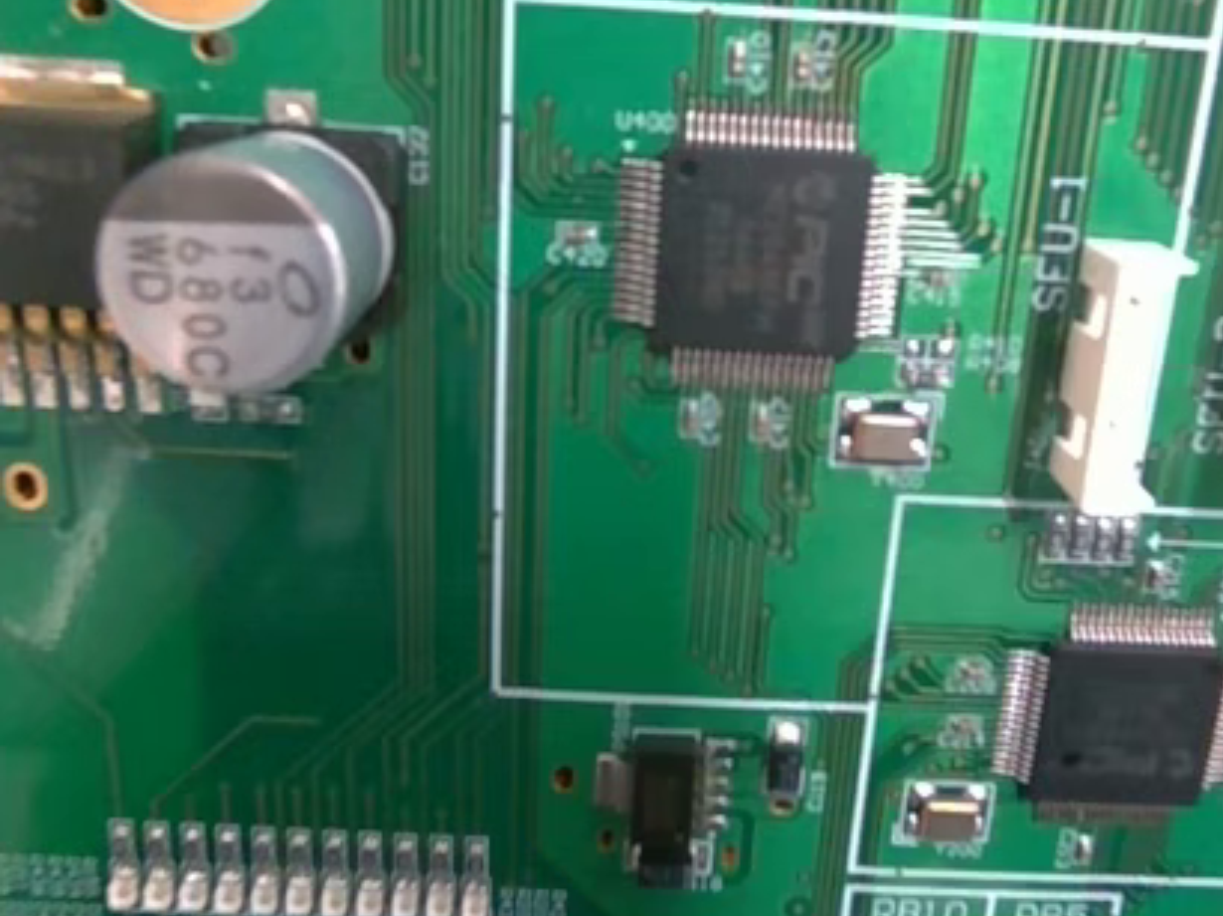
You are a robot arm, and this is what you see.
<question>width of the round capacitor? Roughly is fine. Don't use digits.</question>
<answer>Twelve millimetres</answer>
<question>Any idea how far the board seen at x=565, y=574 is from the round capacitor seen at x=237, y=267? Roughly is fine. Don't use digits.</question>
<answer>Twenty-four millimetres</answer>
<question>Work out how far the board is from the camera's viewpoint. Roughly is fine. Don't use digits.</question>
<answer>Sixty-one millimetres</answer>
